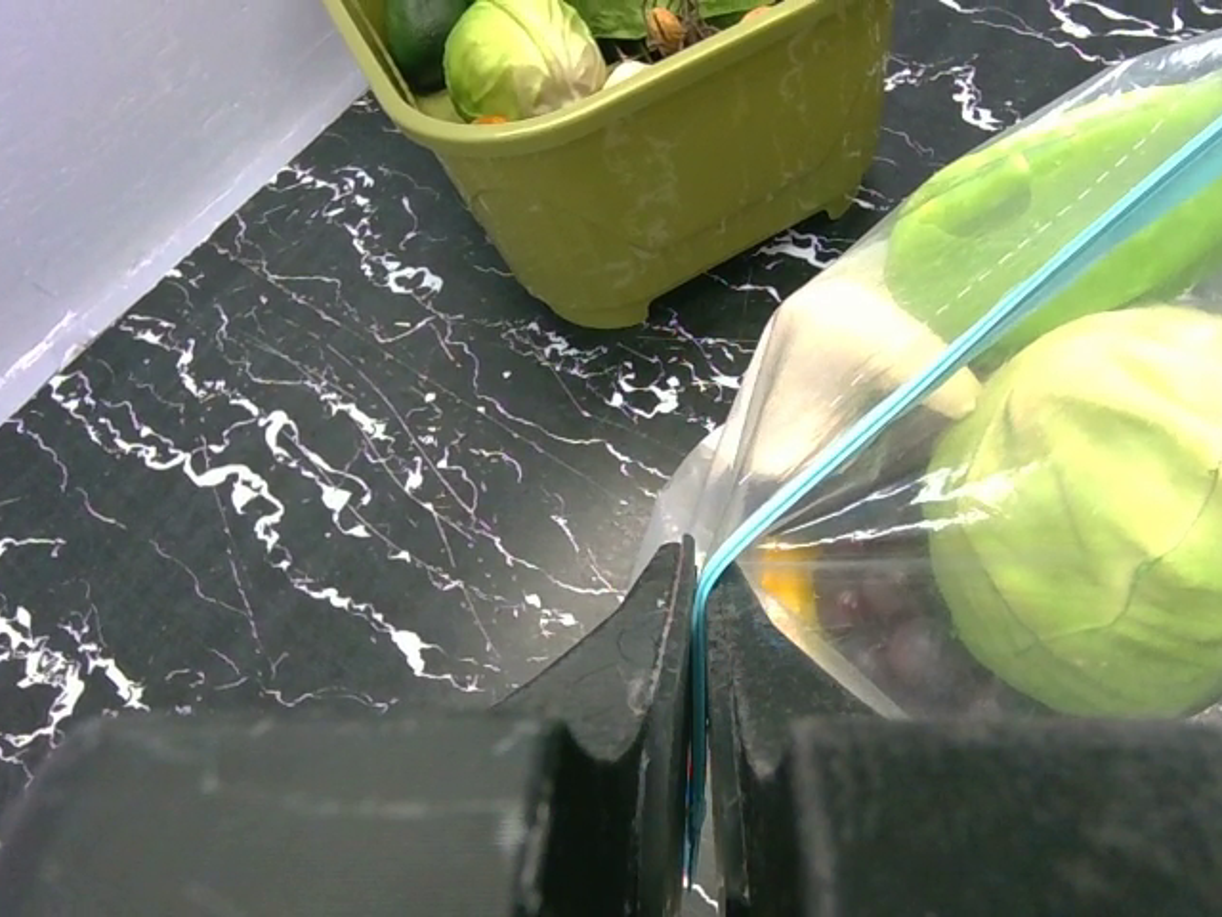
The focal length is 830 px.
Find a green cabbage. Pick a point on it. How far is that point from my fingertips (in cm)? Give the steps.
Where the fingertips would meet: pixel (697, 571), depth ≈ 14.9 cm
Green cabbage: pixel (524, 65), depth ≈ 48.4 cm
Ahead = object depth - fingertip depth = 48.4 - 14.9 = 33.5 cm
Right of the fingertips ≈ -10.7 cm
Down from the fingertips ≈ -25.5 cm
Straight-line distance = √(ahead² + right² + down²) = √(33.5² + (-10.7)² + (-25.5)²) = 43.4 cm
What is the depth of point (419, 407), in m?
0.497
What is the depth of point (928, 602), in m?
0.183
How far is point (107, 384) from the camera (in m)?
0.544
